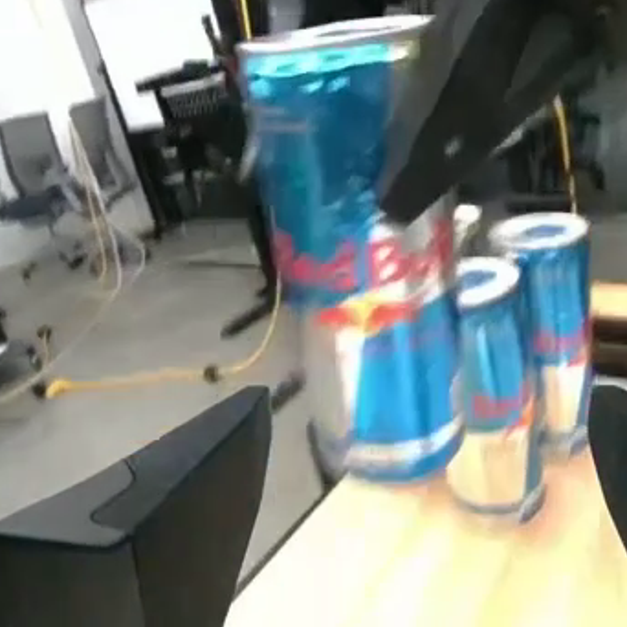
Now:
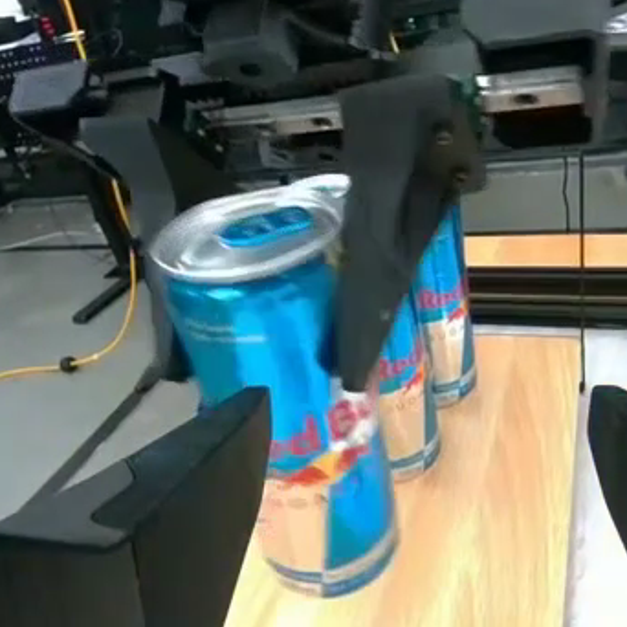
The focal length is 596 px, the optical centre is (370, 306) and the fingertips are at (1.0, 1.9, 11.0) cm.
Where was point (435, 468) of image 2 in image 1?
[535, 523]
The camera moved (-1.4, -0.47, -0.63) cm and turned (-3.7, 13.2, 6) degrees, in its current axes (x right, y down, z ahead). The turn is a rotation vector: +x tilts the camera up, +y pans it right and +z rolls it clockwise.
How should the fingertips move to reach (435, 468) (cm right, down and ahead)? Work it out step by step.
In image 1: (535, 523)
Lens distortion: small
Corrected for the turn = (535, 523) rotated by (3.7, -13.2, -6) degrees = (410, 463)
Shift in x = 410 - 435 = -25 px
Pixels from centre = 410 - 370 = 40 px
Depth = (focal length × move right - pixels from centre × move ahead) / shift = (596 × (-1.4) - 40 × (-0.63)) / (-25) = (-834.4 - (-25.2)) / (-25) = -809.2 / (-25) = 32.4 cm
Right of the camera = (x - centre x) × depth / focal length = (435 - 370) × 32.4 / 596 = 3.5 cm
Down from the camera = (y - centre y) × depth / focal length = (468 - 306) × 32.4 / 596 = 8.8 cm
Offset = (right, down, depth) - fingertips = (3.5, 8.8, 32.4) - (1.0, 1.9, 11.0) = (2.5, 6.9, 21.4) cm
If I closed now, would that point be between the fingertips? no
